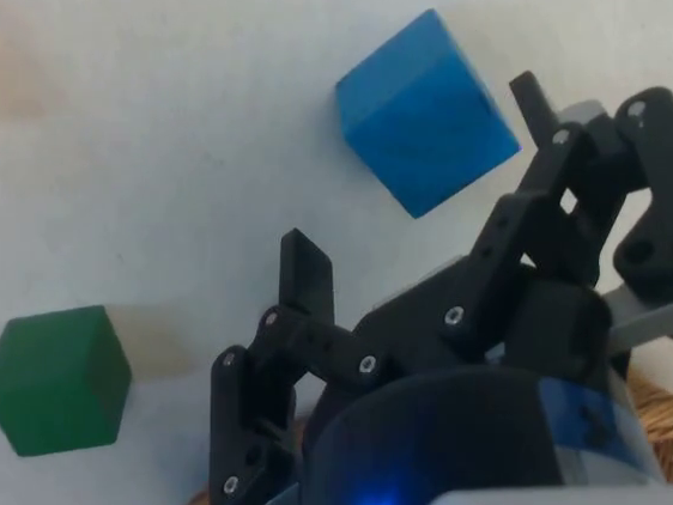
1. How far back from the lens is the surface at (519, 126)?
32.4cm.
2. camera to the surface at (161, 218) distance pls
The camera is 34.1cm from the surface at (161, 218).
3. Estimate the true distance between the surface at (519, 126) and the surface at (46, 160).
That's roughly 20.8cm.
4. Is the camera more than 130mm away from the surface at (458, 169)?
yes
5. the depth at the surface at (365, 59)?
Roughly 30.1cm.
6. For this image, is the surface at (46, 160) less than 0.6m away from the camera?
yes
